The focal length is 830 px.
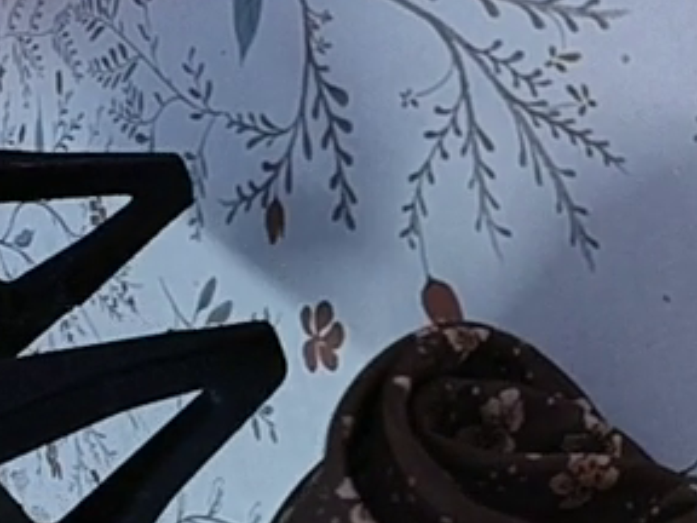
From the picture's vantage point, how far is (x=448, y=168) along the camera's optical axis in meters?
0.16

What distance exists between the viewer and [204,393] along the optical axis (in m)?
0.15

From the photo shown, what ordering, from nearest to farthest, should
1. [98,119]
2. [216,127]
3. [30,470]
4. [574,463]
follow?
[574,463] → [216,127] → [98,119] → [30,470]

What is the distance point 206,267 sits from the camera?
22.6cm

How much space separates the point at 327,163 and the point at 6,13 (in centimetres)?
25.9

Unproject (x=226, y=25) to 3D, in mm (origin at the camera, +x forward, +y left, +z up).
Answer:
(212, 32, 63)

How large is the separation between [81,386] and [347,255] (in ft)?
0.23

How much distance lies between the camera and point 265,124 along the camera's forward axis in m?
0.20

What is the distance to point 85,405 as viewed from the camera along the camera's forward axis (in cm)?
13.1

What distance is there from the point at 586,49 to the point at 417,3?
42 mm

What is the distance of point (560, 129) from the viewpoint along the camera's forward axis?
136 mm

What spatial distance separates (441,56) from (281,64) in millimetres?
52

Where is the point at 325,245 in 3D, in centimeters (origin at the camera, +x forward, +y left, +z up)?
(18.6, 0.5, 0.4)

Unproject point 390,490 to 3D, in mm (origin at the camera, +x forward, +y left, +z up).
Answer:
(99, -5, -28)

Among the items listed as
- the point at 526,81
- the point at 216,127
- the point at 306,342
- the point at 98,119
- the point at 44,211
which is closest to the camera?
the point at 526,81

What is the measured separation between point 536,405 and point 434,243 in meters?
0.05

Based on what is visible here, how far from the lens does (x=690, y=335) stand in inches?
4.68

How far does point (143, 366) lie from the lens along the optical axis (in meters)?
0.14

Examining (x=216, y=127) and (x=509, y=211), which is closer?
(x=509, y=211)

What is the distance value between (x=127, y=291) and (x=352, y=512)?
187 mm

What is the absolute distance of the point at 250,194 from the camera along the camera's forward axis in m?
0.21

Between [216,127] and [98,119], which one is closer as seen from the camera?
[216,127]

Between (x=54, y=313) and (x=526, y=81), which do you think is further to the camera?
(x=54, y=313)
